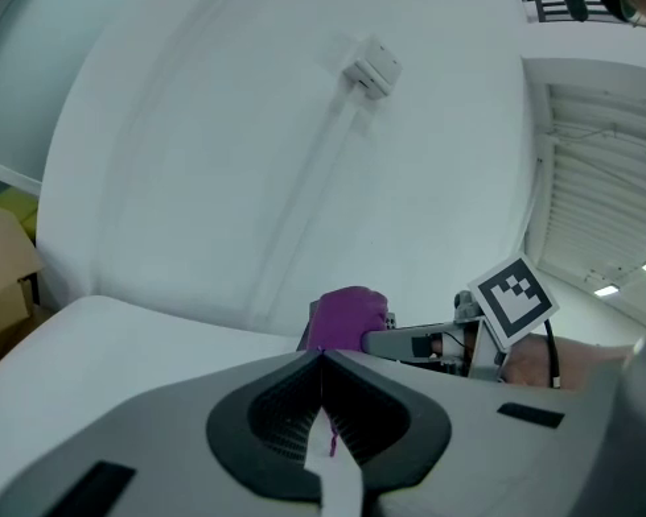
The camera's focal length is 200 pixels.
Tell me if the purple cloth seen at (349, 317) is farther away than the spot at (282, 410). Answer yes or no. yes
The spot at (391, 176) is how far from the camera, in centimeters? The spot at (391, 176) sits about 39.2 cm away.
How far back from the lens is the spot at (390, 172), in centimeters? It's roughly 38.7 cm from the lens.
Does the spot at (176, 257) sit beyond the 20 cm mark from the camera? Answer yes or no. yes
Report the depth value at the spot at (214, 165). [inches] Looks like 9.1 in.
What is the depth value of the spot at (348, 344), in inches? The depth is 8.7 in.
